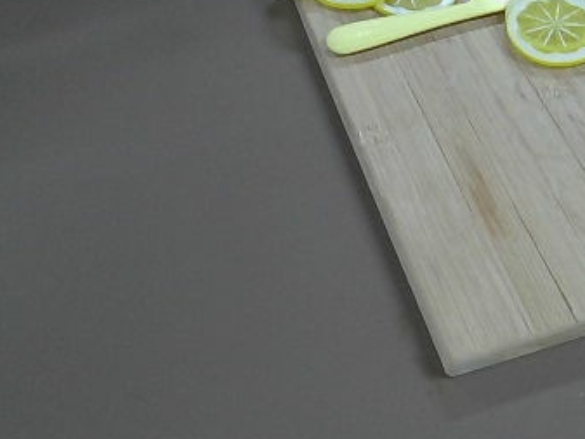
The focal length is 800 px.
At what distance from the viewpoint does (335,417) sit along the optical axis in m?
0.365

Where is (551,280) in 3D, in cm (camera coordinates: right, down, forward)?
(12.4, 2.9, 37.6)

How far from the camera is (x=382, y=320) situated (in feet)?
1.286

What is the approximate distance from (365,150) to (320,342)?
11.3 centimetres

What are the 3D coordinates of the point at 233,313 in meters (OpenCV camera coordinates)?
(-0.029, 0.047, 0.404)

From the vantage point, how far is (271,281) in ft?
1.353

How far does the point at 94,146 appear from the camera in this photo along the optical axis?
0.482m

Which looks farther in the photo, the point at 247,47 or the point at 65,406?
the point at 247,47

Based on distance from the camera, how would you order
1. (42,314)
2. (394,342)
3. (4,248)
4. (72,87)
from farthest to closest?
(72,87), (4,248), (42,314), (394,342)

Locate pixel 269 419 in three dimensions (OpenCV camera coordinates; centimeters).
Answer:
(-1.0, 9.1, 36.8)

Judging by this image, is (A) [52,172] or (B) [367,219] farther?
(A) [52,172]

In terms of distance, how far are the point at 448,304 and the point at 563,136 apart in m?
0.126

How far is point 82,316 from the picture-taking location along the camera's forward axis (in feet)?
1.352

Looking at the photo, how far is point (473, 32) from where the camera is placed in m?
0.484

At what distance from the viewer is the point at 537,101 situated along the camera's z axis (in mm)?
445

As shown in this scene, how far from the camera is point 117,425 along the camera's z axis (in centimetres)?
37.5

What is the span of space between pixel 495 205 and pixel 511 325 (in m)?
0.070

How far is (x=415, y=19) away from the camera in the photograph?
0.485 meters

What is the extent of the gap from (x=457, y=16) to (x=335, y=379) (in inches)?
9.52

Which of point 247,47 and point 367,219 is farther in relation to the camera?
point 247,47

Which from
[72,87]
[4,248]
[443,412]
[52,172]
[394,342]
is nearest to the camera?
[443,412]

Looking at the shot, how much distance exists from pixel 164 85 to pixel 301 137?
0.320 ft

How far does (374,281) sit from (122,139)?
0.582 ft
